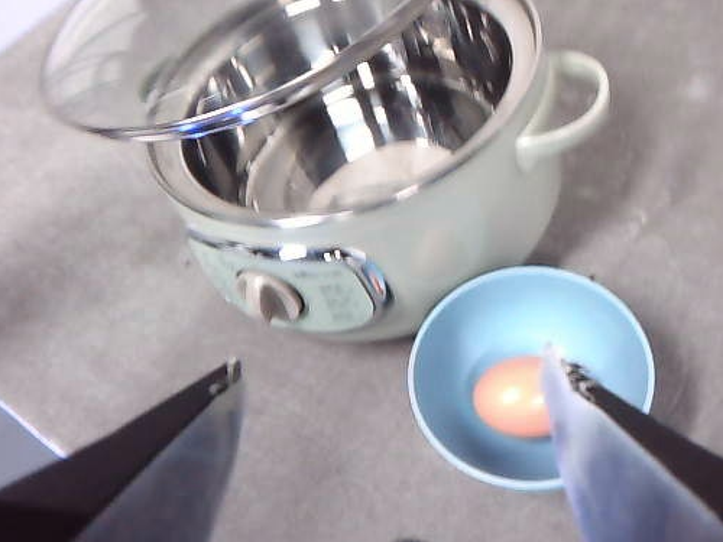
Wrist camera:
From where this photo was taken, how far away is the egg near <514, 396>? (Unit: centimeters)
Roughly 33.6 centimeters from the viewpoint.
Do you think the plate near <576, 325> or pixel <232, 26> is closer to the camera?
The plate near <576, 325> is nearer the lens.
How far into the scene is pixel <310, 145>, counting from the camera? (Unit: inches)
Close to 18.7 inches.
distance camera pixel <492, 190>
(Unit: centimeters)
The camera is 33.2 centimeters from pixel <492, 190>.
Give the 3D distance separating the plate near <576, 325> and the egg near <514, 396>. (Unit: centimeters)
Roughly 5.7 centimeters in a straight line.
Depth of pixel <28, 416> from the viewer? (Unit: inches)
About 18.2 inches.
